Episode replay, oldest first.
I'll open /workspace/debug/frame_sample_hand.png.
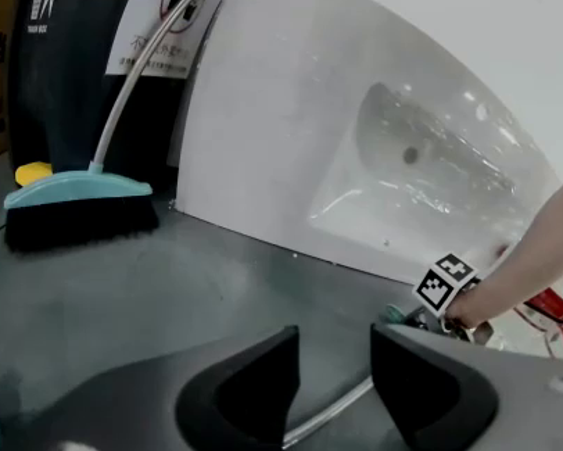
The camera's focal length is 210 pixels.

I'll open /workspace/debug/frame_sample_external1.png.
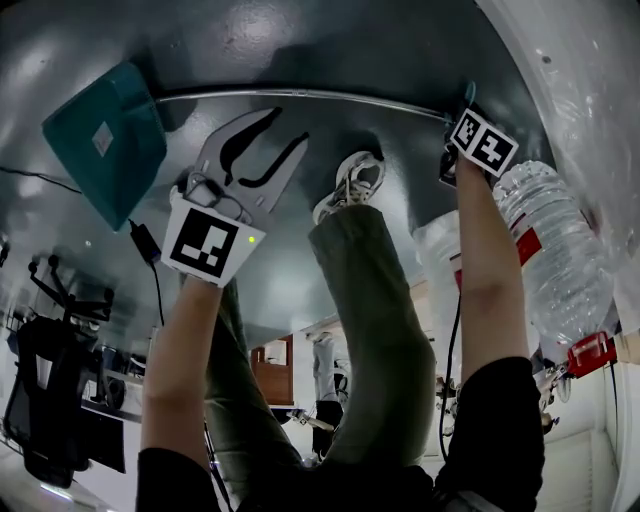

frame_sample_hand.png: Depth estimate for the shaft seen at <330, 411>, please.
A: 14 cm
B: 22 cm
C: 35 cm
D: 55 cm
B: 22 cm
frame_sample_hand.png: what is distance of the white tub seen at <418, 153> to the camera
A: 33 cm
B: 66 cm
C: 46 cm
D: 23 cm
A: 33 cm
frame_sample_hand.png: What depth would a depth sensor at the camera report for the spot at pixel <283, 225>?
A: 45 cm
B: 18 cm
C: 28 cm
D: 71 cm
A: 45 cm
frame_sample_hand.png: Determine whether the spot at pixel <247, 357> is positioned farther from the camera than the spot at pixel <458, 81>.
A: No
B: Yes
A: No
